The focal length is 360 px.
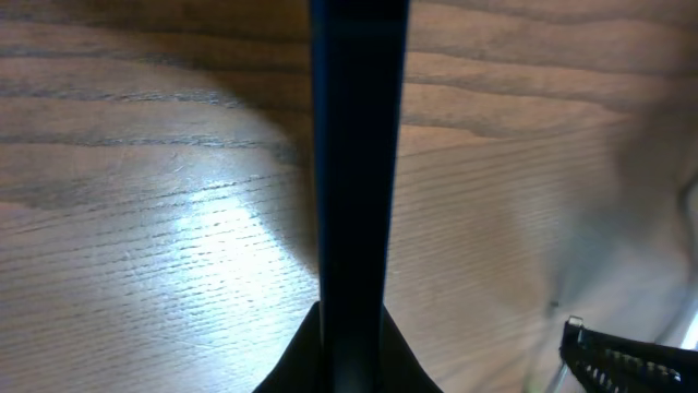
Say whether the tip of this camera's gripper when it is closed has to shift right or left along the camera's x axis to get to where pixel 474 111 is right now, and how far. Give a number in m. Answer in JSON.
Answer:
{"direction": "right", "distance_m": 0.057}

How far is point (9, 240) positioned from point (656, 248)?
1.343ft

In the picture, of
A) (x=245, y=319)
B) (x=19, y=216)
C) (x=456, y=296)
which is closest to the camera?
(x=19, y=216)

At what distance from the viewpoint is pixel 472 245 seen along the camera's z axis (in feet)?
0.670

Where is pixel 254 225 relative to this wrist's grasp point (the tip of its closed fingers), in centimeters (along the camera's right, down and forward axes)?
(-3.9, -2.2, 5.2)

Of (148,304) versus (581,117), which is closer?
(148,304)

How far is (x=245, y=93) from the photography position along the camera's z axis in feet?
0.404

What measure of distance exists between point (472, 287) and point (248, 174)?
159 millimetres

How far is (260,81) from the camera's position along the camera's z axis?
123 mm

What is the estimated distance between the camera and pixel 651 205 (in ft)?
0.848

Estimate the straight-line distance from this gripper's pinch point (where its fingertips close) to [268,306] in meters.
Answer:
0.086

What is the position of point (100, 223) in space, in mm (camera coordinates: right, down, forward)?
(-89, 9, 125)

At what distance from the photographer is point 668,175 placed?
24.7 centimetres

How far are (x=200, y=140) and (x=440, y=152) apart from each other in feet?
0.337

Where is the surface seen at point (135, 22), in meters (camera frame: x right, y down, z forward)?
(-0.063, -0.051, 0.103)

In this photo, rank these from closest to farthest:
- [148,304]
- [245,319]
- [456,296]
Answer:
[148,304]
[245,319]
[456,296]

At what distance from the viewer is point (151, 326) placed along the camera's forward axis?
0.152 m

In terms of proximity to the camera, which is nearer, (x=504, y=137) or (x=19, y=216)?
(x=19, y=216)

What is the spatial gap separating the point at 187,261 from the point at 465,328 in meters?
0.186

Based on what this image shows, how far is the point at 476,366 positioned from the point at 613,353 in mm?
91

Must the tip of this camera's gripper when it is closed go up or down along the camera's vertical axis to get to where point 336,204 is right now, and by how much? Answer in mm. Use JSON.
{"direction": "up", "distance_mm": 33}

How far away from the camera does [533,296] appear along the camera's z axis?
25.6cm

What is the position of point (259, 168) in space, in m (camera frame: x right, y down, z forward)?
(-0.036, -0.011, 0.137)

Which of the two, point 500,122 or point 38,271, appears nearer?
point 38,271

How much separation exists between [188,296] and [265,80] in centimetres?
9.7

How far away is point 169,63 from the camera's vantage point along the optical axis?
11.1 centimetres

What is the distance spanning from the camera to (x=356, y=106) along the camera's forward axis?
0.047 meters
